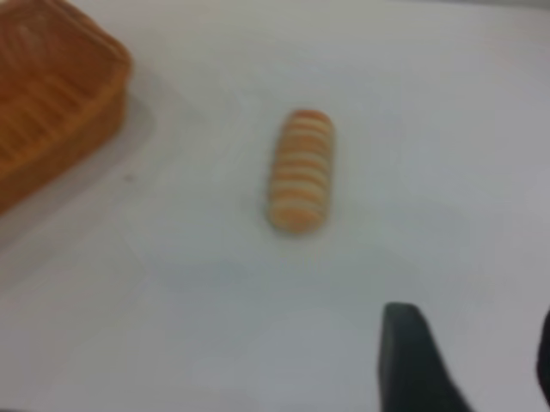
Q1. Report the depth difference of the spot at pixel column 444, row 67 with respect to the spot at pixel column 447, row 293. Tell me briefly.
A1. The spot at pixel column 444, row 67 is farther by 161 millimeters.

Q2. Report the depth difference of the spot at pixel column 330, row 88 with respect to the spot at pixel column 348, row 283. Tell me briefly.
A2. The spot at pixel column 330, row 88 is farther by 138 millimeters.

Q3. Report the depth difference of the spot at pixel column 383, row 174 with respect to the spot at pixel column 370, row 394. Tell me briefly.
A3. The spot at pixel column 383, row 174 is farther by 120 millimeters.

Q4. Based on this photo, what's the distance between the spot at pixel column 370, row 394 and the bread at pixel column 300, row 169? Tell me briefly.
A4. Just about 214 millimeters.

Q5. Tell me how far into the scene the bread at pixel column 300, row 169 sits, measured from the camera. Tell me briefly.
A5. I'd say 512 millimeters.

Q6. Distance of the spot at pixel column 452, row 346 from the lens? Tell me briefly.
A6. About 457 millimeters.

